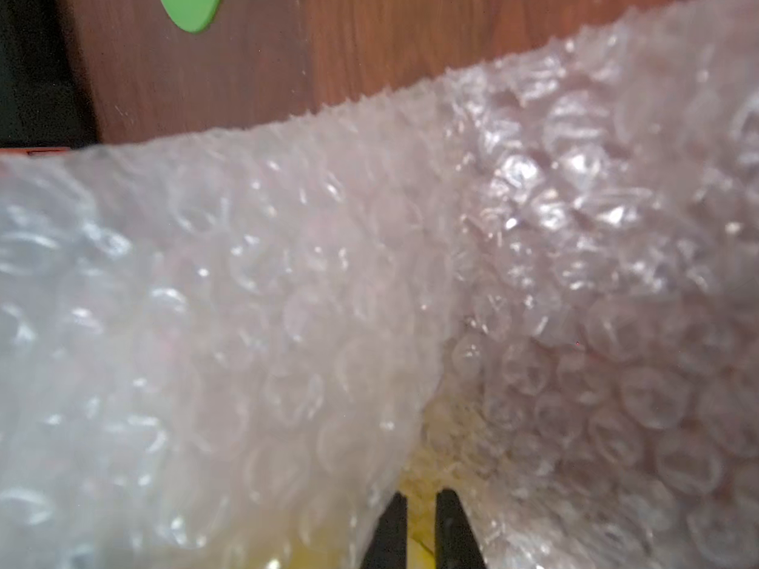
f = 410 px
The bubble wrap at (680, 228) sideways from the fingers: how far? right 3.7 cm
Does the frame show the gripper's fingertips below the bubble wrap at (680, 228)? yes
